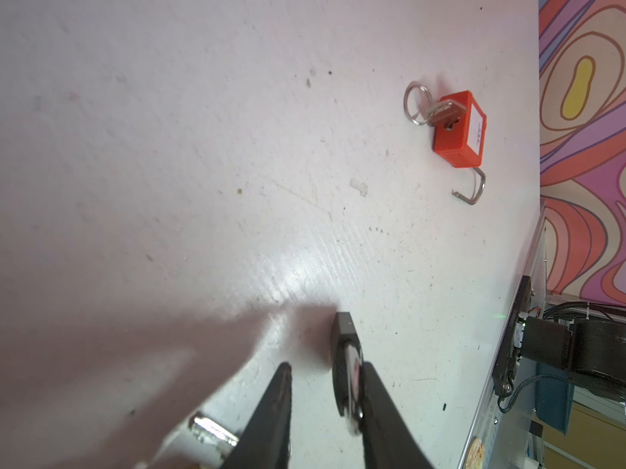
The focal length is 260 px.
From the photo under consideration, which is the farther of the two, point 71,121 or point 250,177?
point 250,177

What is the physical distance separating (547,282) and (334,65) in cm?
84.4

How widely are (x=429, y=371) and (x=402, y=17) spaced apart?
0.805 feet

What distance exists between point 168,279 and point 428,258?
178 mm

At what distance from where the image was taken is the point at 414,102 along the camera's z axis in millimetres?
167

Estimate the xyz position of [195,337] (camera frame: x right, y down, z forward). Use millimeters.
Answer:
(-39, 32, 91)

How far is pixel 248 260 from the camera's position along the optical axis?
101mm

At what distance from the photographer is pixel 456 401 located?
0.895 feet

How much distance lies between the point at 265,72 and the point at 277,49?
0.011 metres

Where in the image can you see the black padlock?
(343,337)

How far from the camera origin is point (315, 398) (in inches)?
5.16

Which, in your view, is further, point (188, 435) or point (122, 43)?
point (188, 435)

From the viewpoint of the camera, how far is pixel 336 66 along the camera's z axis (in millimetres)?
120

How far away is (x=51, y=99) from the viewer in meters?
0.064

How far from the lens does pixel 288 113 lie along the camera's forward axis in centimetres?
10.6

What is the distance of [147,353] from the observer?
3.23 inches

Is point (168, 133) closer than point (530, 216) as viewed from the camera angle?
Yes

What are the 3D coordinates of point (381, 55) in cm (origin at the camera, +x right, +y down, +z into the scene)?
(3.8, -9.2, 14.1)
